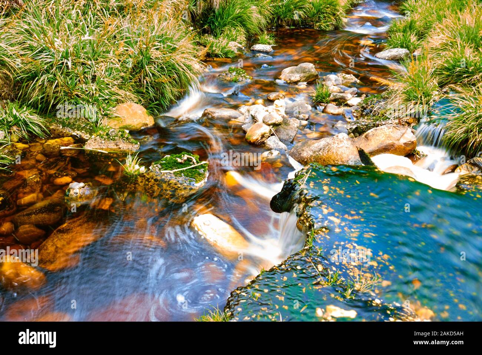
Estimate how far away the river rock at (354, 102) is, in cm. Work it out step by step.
Endpoints: (347, 105), (360, 98)
Physical size ≈ 36.0 cm
Size in the image = √((360 − 347)² + (105 − 98)²) = 15 px
Focal length ≈ 340 px
Depth = focal length × physical size ÷ size in the image = 340 × 36.0 ÷ 15 = 816.0 cm
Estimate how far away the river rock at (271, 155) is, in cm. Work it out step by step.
Endpoints: (260, 157), (280, 152)
Physical size ≈ 37.3 cm
Size in the image = √((280 − 260)² + (157 − 152)²) = 21 px
Depth = focal length × physical size ÷ size in the image = 340 × 37.3 ÷ 21 = 603.9 cm
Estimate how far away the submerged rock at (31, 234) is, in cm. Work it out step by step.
Endpoints: (14, 234), (45, 234)
Physical size ≈ 38.8 cm
Size in the image = 45 − 14 = 31 px
Depth = focal length × physical size ÷ size in the image = 340 × 38.8 ÷ 31 = 425.5 cm
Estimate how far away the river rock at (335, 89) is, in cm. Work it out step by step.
Endpoints: (329, 90), (342, 90)
Physical size ≈ 33.8 cm
Size in the image = 342 − 329 = 13 px
Depth = focal length × physical size ÷ size in the image = 340 × 33.8 ÷ 13 = 884.0 cm
